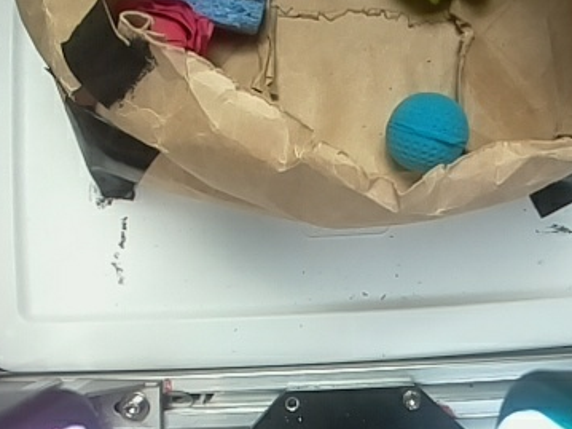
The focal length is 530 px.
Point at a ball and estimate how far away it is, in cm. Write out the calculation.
Position in the image: (427, 128)
Edges: (386, 132), (467, 132)
Size in the image = 467 − 386 = 81 px
True size ≈ 3.9 cm
Distance from the camera = focal length × true size ÷ size in the image = 530 × 3.9 ÷ 81 = 25.5 cm
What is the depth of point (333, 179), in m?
0.154
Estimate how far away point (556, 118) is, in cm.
27.8
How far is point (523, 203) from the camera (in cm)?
28.3
